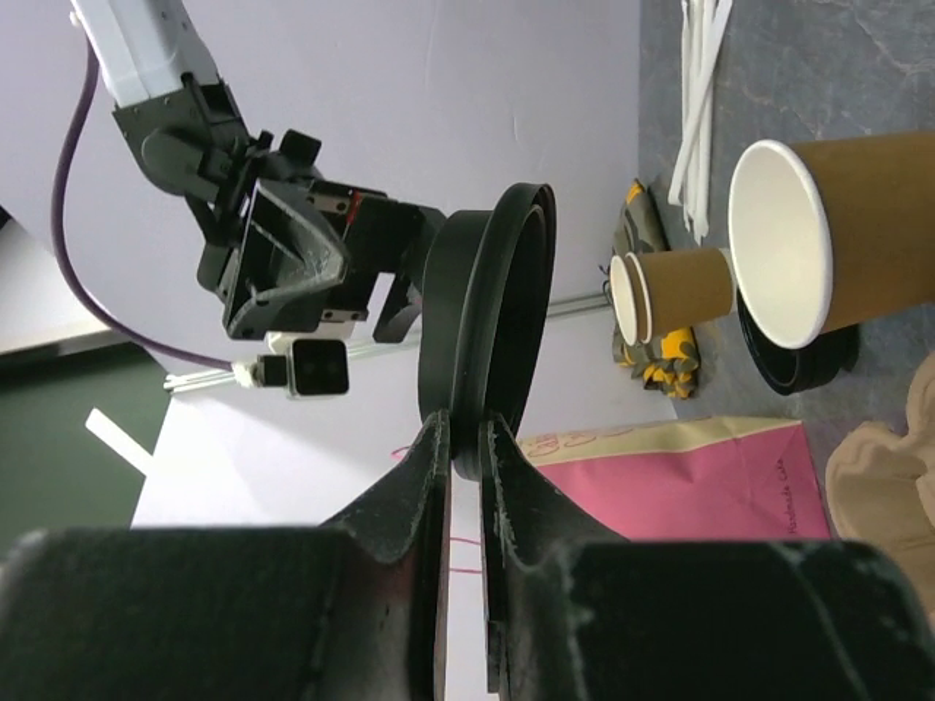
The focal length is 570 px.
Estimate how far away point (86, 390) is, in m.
2.23
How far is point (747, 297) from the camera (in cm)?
27.4
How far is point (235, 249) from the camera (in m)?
0.41
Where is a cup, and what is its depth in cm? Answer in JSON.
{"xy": [829, 218], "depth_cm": 20.0}
